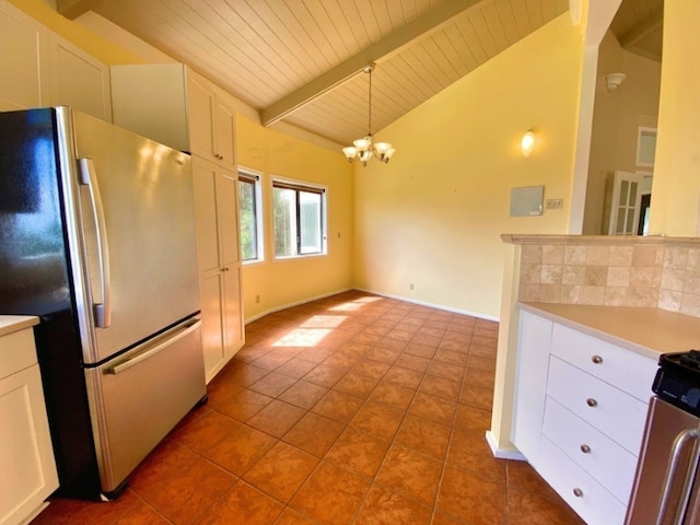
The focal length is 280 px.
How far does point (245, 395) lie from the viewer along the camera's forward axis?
2.15 meters

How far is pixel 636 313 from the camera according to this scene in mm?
1316

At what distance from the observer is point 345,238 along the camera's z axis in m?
5.38

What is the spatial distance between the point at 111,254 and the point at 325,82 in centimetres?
292

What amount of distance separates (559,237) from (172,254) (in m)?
2.07

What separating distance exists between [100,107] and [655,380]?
2.95m

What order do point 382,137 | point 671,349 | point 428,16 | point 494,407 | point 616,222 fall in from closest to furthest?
point 671,349, point 494,407, point 428,16, point 616,222, point 382,137

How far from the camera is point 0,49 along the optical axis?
1.31m

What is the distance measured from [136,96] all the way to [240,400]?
219 cm

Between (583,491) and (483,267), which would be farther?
(483,267)

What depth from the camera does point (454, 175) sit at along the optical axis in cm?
404

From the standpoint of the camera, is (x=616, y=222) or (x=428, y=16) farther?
(x=616, y=222)

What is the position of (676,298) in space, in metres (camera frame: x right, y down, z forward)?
(1.55, 0.17, 1.35)

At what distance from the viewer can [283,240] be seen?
4.34 metres

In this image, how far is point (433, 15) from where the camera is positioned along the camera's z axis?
270cm

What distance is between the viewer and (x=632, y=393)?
975 mm

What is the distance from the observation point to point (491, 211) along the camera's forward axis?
3.74 meters

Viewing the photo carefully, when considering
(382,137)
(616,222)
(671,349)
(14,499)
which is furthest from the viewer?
(382,137)

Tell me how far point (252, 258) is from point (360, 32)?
2.81m

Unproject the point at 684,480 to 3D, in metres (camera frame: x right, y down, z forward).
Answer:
(0.89, 0.58, 0.76)

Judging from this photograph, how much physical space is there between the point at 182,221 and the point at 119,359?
80 cm

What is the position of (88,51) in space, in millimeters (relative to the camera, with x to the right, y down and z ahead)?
(-1712, -1376, 1858)

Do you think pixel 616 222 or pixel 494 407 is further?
pixel 616 222
